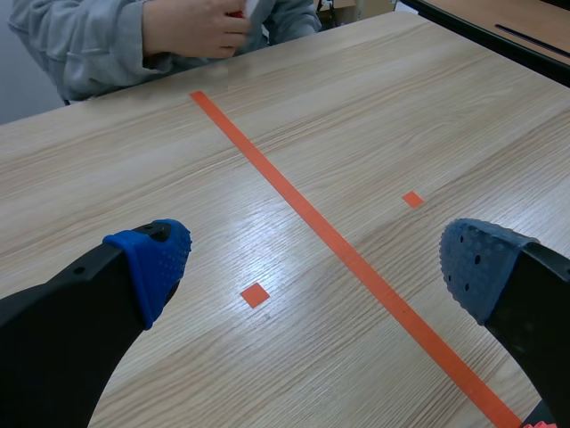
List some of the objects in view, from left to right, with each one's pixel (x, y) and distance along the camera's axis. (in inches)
1. orange tape square: [255, 295], 12.8 in
2. orange tape square: [411, 198], 15.9 in
3. orange tape strip: [485, 399], 11.0 in

